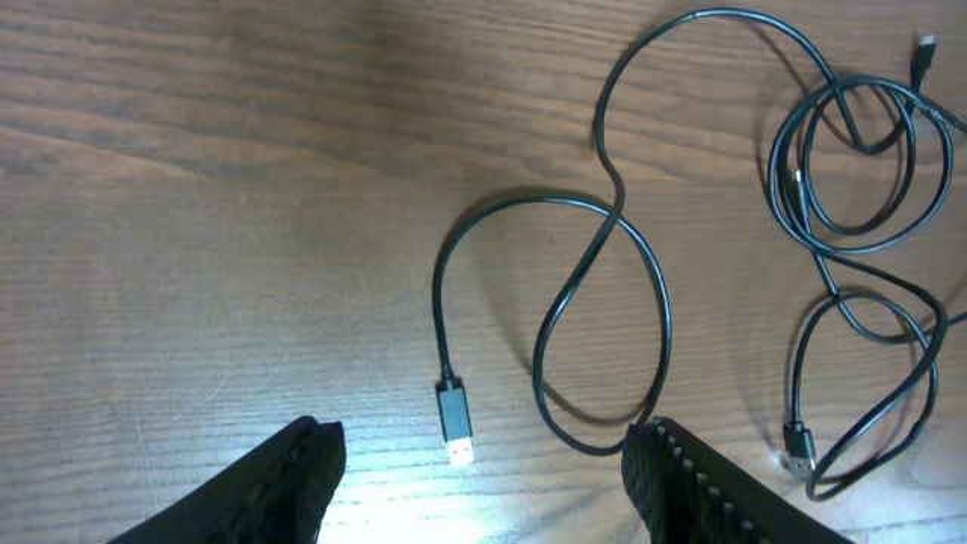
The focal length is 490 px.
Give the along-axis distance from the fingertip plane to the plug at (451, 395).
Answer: 13.0 cm
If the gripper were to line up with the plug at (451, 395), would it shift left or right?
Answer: left
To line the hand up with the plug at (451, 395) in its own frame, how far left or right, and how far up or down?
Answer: left: 1.8 cm and down: 9.7 cm
